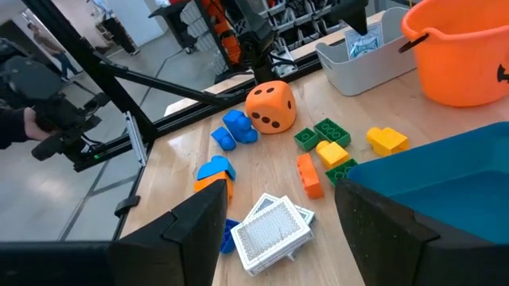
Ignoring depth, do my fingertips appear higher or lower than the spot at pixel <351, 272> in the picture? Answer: higher
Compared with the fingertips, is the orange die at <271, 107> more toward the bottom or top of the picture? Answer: top
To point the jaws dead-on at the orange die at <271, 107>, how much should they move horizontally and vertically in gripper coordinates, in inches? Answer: right 1, down 2
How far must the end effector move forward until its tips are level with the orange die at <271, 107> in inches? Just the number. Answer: 15
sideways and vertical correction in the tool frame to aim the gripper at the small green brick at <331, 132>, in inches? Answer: right 5, down 3
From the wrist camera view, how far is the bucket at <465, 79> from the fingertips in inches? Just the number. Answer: 15
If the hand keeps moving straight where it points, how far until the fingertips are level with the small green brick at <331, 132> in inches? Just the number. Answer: 12
